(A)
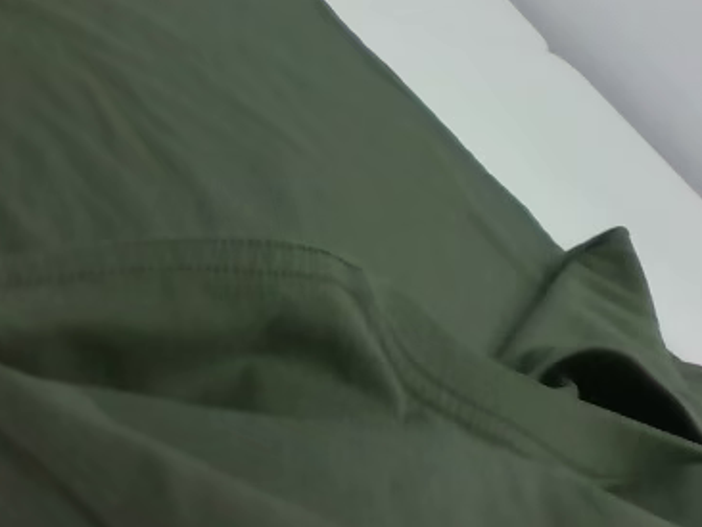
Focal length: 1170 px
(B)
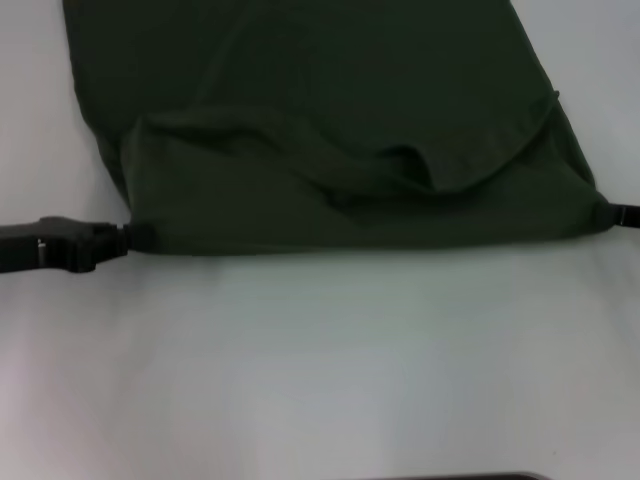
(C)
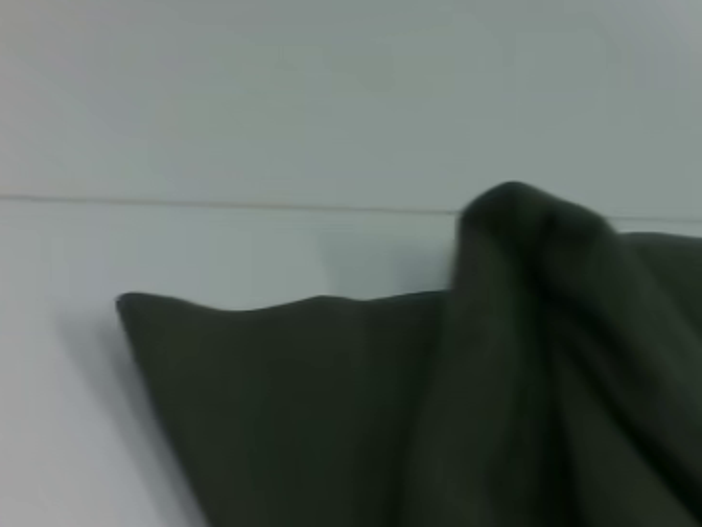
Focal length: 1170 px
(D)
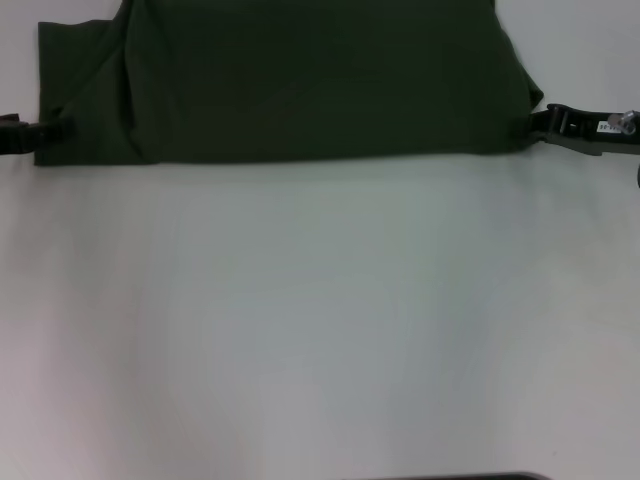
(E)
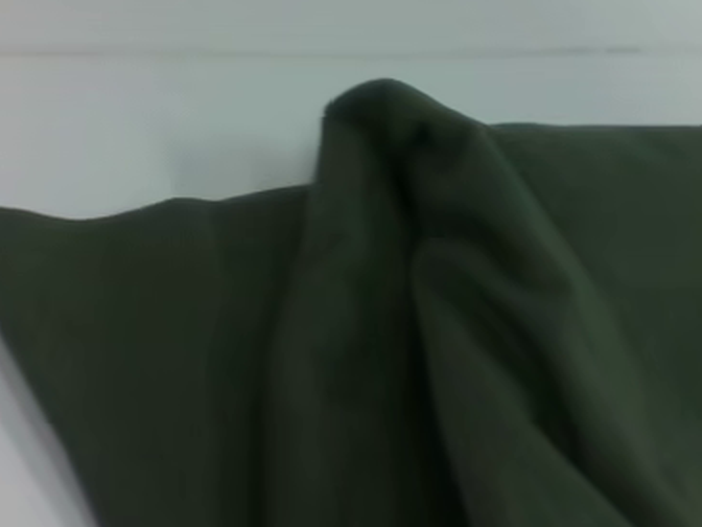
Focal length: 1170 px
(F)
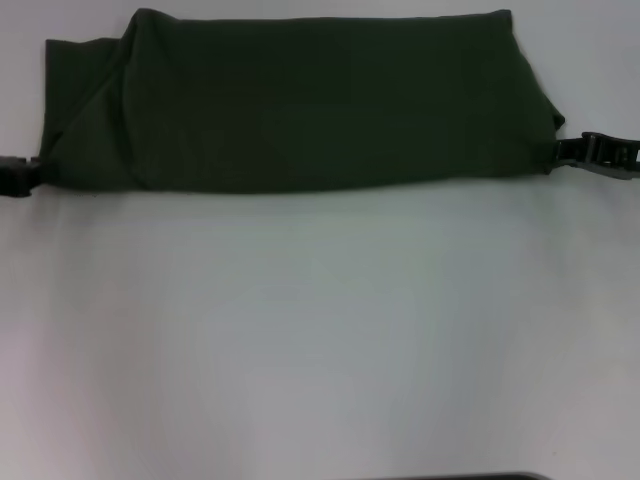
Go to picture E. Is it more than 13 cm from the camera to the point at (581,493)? Yes
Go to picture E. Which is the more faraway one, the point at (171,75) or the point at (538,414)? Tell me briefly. I think the point at (171,75).
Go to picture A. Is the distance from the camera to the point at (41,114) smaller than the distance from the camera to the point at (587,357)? Yes
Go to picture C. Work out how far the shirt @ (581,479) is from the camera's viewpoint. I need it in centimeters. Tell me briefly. The shirt @ (581,479) sits about 28.3 cm away.
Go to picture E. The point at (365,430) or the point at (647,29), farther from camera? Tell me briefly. Farther: the point at (647,29)
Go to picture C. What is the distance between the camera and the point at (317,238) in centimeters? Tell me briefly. About 36.6 cm from the camera.
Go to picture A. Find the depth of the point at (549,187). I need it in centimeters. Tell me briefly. Depth: 67.8 cm.
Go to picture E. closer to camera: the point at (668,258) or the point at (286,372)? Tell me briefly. The point at (286,372) is closest.
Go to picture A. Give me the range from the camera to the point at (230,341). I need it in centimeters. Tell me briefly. Roughly 35.1 cm.
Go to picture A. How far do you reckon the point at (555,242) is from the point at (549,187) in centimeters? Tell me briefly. approx 7.6 cm
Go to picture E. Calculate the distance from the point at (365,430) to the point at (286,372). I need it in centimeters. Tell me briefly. About 2.4 cm, straight-line.
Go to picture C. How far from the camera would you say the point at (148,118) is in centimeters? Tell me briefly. 39.6 cm from the camera.
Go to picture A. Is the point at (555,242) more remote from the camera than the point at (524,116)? No
